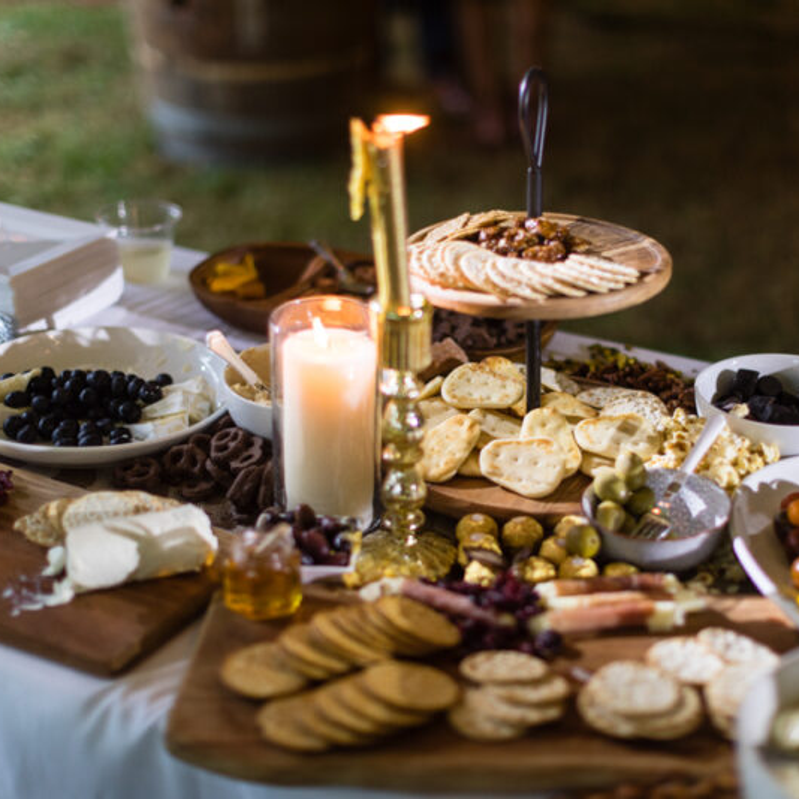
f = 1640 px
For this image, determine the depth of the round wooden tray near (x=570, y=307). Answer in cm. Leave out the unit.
130.0

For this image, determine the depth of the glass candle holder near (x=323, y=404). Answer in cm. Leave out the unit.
128.7

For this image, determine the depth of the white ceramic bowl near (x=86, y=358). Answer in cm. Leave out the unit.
159.7

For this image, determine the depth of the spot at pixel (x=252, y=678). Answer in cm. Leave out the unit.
113.9

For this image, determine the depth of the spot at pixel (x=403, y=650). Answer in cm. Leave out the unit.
116.5

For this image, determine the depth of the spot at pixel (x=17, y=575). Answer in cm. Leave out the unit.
125.3

